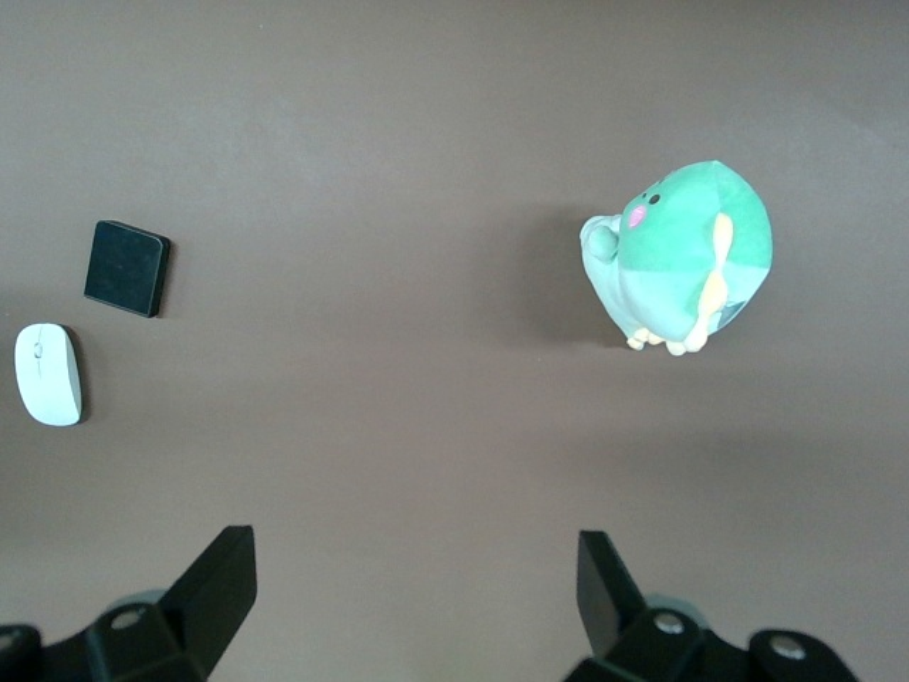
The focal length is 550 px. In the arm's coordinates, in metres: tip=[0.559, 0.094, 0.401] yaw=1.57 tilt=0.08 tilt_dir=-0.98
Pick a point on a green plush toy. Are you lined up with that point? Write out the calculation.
Green plush toy: pixel (673, 266)
Spot straight below the gripper: (470, 337)
Gap right in the picture ≈ 0.145 m
Gap up in the picture ≈ 0.076 m
Picture right, in the arm's axes = (cos(yaw), sin(yaw)) = (cos(1.57), sin(1.57)) = (0.001, 1.000)
Picture up, in the arm's axes = (-sin(yaw), cos(yaw)) = (-1.000, 0.001)
Move = gap right · picture right + gap up · picture up = 0.145 · (0.001, 1.000) + 0.076 · (-1.000, 0.001) = (-0.076, 0.145) m
Goal = tip + move = (0.559, 0.094) + (-0.076, 0.145) = (0.483, 0.239) m
Distance to move = √((-0.076)² + 0.145²) = 0.164 m
Lined up (within 0.02 m)? 0.164 ≥ 0.02, so no
